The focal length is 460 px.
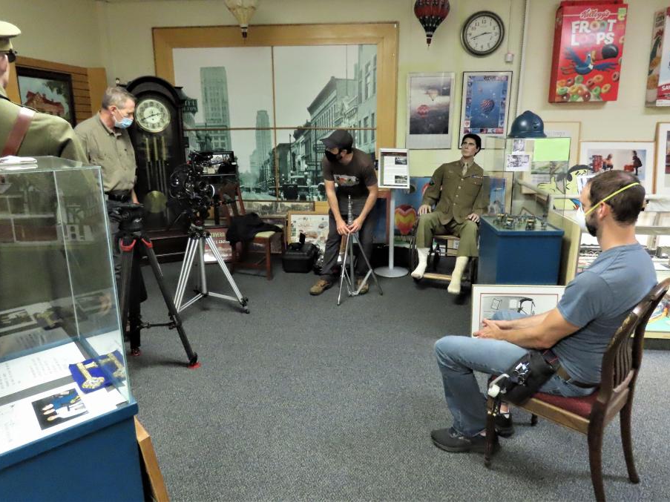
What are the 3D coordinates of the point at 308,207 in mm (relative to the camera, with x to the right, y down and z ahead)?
(-298, -491, 5196)

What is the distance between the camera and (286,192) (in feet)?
17.3

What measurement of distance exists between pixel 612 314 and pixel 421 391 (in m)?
1.21

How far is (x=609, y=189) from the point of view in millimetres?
1535

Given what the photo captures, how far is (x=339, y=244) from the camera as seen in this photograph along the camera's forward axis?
414 centimetres

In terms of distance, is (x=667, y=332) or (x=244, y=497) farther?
(x=667, y=332)

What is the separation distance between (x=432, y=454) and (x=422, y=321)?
1461 mm

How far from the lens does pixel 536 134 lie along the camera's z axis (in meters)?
3.43

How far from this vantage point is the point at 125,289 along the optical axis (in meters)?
2.44

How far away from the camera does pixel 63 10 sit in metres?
4.41

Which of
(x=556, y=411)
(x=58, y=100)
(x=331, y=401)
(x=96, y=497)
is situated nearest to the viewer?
(x=96, y=497)

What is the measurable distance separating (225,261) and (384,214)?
5.67 ft

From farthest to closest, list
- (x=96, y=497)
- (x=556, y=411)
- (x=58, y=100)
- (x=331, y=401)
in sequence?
(x=58, y=100) → (x=331, y=401) → (x=556, y=411) → (x=96, y=497)

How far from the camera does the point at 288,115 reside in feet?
16.6

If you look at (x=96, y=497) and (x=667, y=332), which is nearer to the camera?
(x=96, y=497)

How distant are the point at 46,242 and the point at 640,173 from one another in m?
5.02

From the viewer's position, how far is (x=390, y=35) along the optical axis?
466cm

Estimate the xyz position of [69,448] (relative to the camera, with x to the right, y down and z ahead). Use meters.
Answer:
(-0.64, 0.48, 1.13)

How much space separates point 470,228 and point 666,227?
137cm

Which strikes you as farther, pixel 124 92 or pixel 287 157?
pixel 287 157

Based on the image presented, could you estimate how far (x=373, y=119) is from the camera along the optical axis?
16.1ft

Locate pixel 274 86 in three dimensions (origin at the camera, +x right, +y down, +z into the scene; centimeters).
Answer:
(-65, -177, 498)

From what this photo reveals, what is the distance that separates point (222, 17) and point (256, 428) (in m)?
4.27
